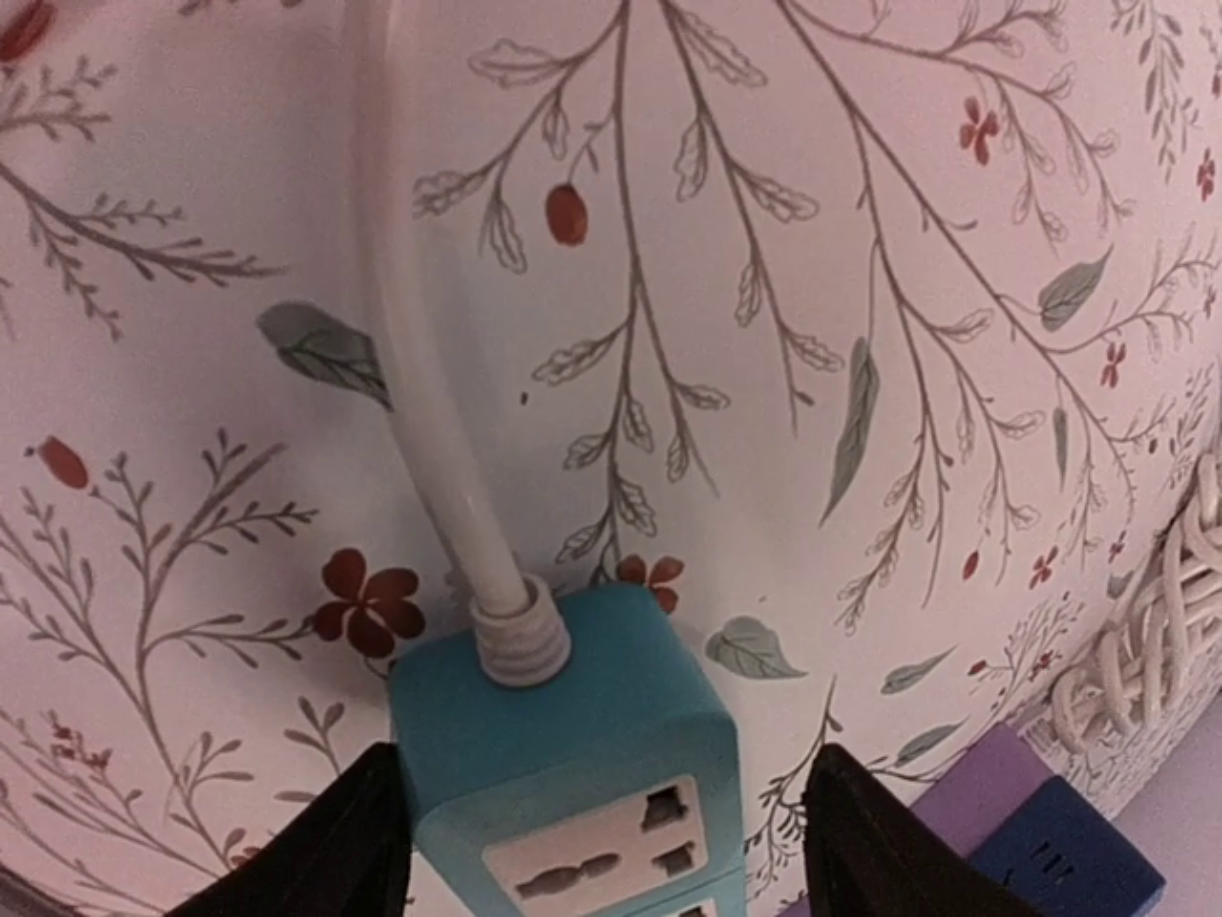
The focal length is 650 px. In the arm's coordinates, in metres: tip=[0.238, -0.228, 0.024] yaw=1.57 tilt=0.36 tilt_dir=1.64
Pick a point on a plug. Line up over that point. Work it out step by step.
Plug: pixel (575, 793)
Going straight down, the gripper lands at: (607, 785)
Error right in the picture ≈ -0.008 m
Error up in the picture ≈ 0.012 m
Picture right, in the arm's axes = (cos(yaw), sin(yaw)) = (cos(1.57), sin(1.57)) = (0.001, 1.000)
Picture up, in the arm's axes = (-sin(yaw), cos(yaw)) = (-1.000, 0.001)
Move = error right × picture right + error up × picture up = -0.008 × (0.001, 1.000) + 0.012 × (-1.000, 0.001) = (-0.012, -0.008) m
Goal = tip + move = (0.238, -0.228) + (-0.012, -0.008) = (0.226, -0.236) m
Length of the move = √((-0.012)² + (-0.008)²) = 0.014 m
Lined up already (within 0.02 m)? 0.014 < 0.02, so yes
